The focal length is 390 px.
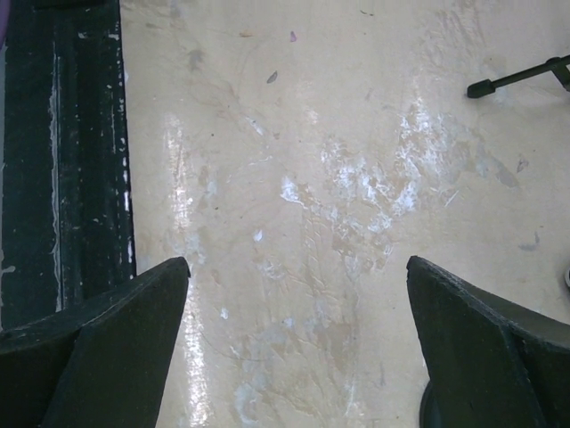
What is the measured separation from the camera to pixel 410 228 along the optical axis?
1.068 feet

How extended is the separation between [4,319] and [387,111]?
1.225 ft

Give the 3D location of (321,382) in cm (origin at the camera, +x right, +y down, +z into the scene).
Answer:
(2.9, 13.4, 30.4)

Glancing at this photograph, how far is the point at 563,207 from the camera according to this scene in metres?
0.32

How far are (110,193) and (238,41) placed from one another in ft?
0.61

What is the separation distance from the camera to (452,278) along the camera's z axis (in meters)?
0.11

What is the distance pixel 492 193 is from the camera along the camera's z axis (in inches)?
12.87

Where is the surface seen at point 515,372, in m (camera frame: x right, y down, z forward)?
(0.045, 0.031, 0.073)

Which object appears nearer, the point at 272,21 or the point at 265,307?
the point at 265,307

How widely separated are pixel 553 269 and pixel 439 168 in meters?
0.12

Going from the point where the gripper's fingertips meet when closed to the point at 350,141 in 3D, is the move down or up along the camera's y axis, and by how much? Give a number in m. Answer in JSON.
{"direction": "up", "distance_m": 0.093}

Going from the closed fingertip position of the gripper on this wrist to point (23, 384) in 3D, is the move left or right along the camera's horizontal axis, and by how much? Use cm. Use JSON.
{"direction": "left", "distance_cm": 4.5}

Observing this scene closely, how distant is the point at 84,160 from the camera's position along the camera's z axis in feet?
1.16

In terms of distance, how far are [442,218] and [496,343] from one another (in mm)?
263

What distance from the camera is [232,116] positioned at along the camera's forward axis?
1.179ft

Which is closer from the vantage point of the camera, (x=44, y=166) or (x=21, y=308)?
(x=21, y=308)

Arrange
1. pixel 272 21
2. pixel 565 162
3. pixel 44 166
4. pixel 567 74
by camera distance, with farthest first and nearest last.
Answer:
pixel 272 21 > pixel 44 166 > pixel 565 162 > pixel 567 74

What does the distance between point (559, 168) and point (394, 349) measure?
215mm

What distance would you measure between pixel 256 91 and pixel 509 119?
232 millimetres

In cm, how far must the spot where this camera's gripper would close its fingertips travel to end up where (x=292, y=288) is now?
17.7

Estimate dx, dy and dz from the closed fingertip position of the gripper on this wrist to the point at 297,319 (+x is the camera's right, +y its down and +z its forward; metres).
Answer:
(0.007, 0.058, 0.168)

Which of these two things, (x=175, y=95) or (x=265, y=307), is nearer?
(x=265, y=307)

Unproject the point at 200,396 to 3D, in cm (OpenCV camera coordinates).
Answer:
(-6.7, 14.6, 30.9)

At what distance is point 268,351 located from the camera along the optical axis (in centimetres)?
31.2

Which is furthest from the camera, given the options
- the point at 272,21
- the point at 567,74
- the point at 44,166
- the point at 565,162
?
the point at 272,21

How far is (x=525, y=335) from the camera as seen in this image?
2.85 inches

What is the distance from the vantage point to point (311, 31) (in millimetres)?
373
